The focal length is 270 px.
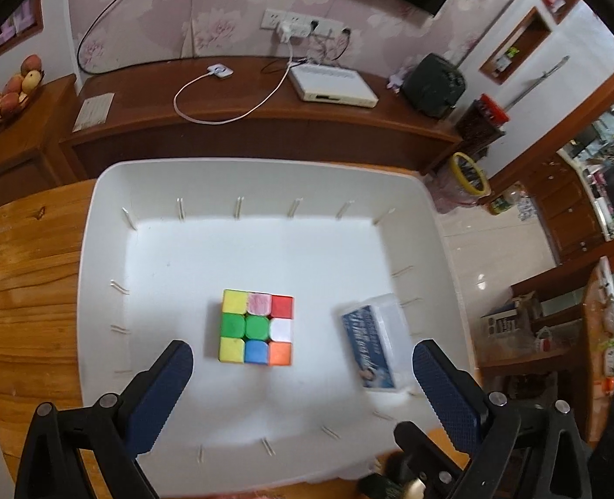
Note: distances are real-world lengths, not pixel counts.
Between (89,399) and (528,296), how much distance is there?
181.4 cm

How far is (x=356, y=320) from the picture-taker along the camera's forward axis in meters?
0.238

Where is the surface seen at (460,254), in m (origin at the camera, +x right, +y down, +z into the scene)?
(0.862, 0.016, 1.325)

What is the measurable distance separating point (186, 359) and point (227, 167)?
15.7cm

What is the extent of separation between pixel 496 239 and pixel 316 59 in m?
1.590

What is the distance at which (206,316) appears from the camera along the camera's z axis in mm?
226

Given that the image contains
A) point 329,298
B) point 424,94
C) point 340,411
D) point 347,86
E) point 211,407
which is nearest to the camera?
point 211,407

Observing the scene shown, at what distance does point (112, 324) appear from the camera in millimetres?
170

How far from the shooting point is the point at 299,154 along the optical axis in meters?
1.056

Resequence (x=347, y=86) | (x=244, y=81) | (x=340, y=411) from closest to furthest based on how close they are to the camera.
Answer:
(x=340, y=411) < (x=244, y=81) < (x=347, y=86)

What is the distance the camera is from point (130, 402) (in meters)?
0.059

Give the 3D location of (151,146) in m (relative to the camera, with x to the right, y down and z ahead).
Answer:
(-0.514, -0.354, 0.737)

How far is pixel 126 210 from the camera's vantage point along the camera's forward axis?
208mm

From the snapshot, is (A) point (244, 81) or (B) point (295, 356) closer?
(B) point (295, 356)

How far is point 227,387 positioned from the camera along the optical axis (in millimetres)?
206

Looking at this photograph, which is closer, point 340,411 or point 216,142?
point 340,411

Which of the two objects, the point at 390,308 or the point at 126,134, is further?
the point at 126,134

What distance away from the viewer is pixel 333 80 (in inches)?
34.90

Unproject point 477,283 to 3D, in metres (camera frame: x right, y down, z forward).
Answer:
(0.973, 0.179, 1.296)

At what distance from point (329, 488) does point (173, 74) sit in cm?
115.6

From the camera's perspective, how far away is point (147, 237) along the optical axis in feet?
0.767

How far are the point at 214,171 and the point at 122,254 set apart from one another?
0.118 metres

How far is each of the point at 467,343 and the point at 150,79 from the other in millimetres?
1113
